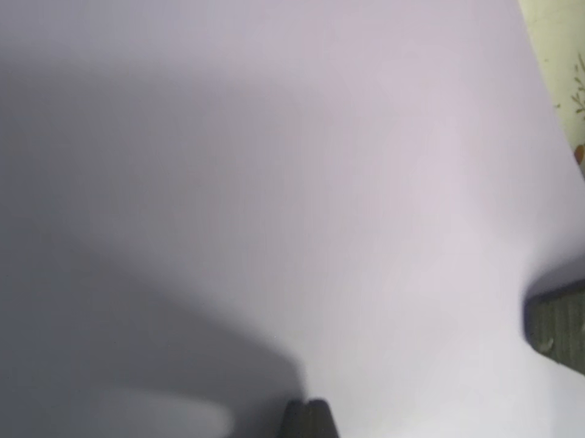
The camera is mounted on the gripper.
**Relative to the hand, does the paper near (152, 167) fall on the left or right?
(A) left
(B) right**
A

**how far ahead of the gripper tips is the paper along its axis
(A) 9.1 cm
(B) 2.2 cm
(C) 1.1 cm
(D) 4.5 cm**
C

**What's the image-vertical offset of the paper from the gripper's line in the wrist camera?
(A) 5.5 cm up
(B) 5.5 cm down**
A

